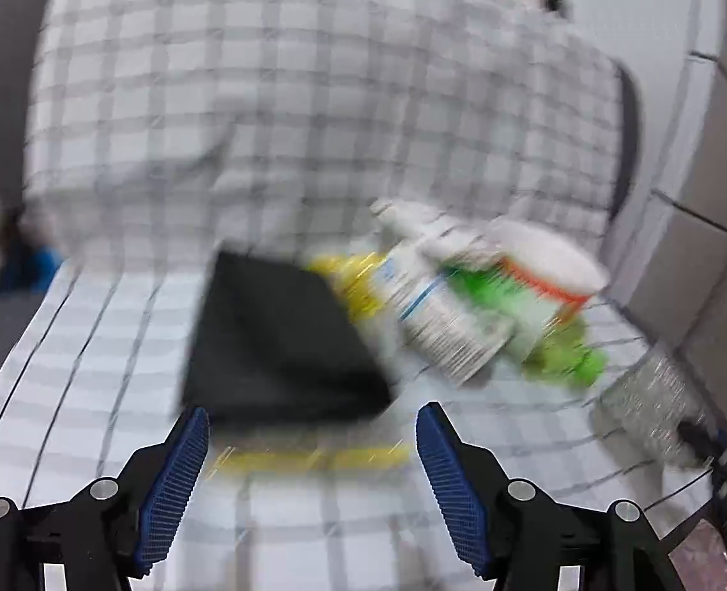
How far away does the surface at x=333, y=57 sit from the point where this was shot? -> 29.4 centimetres
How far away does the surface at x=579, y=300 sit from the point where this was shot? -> 35.0 centimetres
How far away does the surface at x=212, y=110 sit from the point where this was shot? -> 28.1 centimetres
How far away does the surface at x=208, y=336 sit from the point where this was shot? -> 20.2 centimetres
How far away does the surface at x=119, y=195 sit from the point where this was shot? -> 28.8 centimetres
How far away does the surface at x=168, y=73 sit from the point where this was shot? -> 25.7 centimetres
